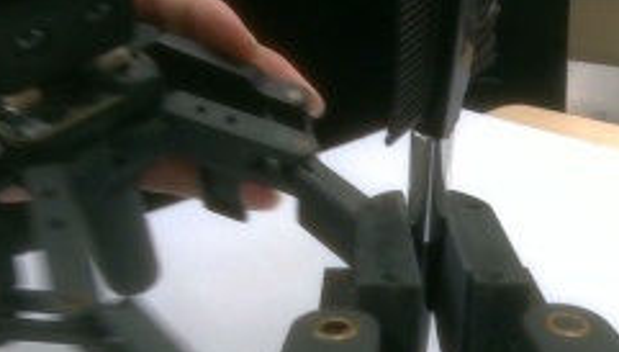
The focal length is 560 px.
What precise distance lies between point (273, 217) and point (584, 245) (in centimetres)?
23.2

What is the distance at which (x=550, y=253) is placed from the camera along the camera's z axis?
321 millimetres

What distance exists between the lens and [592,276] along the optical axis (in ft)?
0.960

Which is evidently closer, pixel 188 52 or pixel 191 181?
pixel 188 52

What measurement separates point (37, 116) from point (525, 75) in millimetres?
1320

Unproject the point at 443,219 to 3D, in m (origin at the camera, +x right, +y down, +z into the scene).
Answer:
(0.023, 0.007, 0.094)

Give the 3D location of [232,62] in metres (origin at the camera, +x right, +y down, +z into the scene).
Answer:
(-0.025, -0.038, 0.195)

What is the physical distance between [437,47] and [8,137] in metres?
0.126

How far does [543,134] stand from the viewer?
48.0 cm

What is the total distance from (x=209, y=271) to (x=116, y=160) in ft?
0.727

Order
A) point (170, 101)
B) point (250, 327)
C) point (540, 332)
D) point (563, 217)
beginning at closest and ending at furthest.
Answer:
point (540, 332), point (170, 101), point (250, 327), point (563, 217)

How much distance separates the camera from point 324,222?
0.169 metres

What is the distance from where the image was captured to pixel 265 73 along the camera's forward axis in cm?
19.3

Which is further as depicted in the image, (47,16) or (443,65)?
(47,16)

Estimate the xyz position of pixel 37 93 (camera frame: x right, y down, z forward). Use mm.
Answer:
(-78, -23, 171)

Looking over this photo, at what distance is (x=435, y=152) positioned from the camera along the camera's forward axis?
3.57 inches

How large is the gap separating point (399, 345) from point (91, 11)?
13.6cm

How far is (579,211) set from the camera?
1.162 feet

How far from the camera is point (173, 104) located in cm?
18.0

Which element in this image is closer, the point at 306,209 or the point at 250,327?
the point at 306,209

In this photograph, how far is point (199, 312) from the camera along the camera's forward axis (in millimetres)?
350

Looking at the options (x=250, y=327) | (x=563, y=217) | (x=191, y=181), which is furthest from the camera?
(x=563, y=217)
